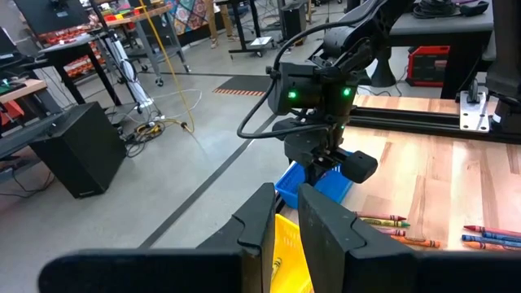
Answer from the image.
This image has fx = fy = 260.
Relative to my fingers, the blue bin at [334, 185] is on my right.
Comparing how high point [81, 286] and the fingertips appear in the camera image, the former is lower.
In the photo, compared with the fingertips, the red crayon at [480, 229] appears lower.
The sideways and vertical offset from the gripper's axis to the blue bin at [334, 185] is 13.2 cm to the right and 19.6 cm down.
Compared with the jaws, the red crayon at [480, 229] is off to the right.
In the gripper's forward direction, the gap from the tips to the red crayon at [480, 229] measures 23.7 cm.
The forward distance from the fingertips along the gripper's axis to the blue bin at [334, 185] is 37.9 cm.
